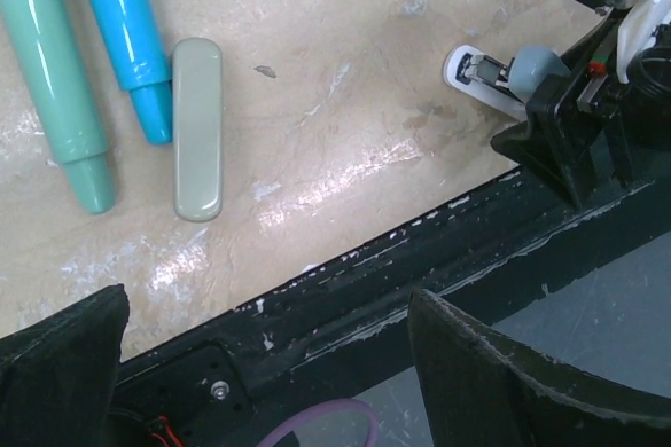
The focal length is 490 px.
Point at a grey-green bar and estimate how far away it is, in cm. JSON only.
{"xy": [197, 124], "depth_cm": 27.6}
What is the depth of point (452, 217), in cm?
37.5
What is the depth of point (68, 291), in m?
0.327
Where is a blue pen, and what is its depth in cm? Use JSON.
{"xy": [121, 26], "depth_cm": 27.0}
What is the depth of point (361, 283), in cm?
37.1
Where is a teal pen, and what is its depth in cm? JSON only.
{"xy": [46, 73], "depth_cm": 26.8}
